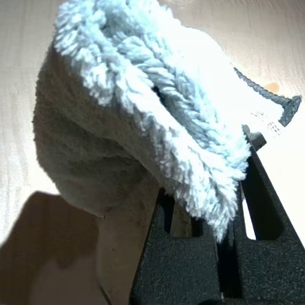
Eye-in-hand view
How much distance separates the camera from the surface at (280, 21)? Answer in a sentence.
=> I'd say 0.542 metres.
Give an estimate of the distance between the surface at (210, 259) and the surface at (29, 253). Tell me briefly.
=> About 0.263 metres.
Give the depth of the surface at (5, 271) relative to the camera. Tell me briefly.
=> About 0.297 metres.
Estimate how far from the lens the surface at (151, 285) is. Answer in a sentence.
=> It's roughly 0.075 metres from the lens.
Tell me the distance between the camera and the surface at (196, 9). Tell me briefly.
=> Approximately 0.495 metres.
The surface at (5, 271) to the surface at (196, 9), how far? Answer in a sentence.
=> I'd say 0.402 metres.
